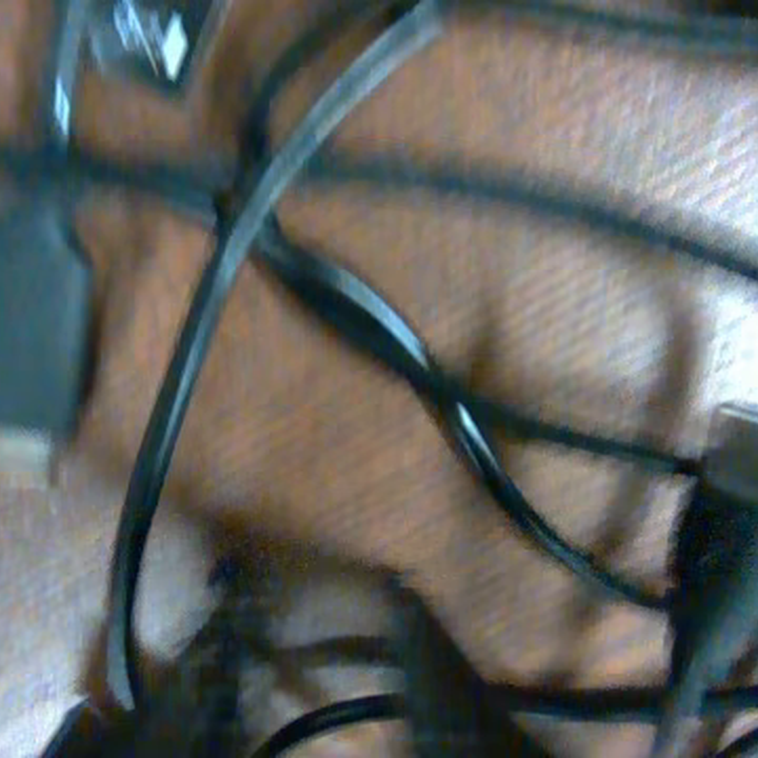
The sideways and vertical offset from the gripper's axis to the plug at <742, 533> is 2.1 inches right and 0.6 inches up.
